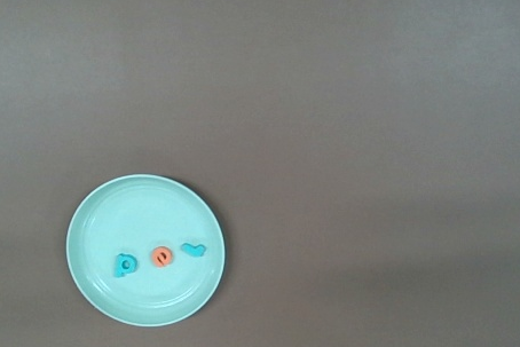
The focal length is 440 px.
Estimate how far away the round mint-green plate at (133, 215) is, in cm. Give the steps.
Physical span ≈ 19.6 cm
Edges: (67, 250), (223, 250)
Span in the image = 223 − 67 = 156 px
Distance = focal length × physical span / span in the image = 440 × 19.6 / 156 = 55.3 cm
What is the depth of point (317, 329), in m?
0.593
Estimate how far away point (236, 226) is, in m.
0.563
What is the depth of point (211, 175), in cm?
54.8
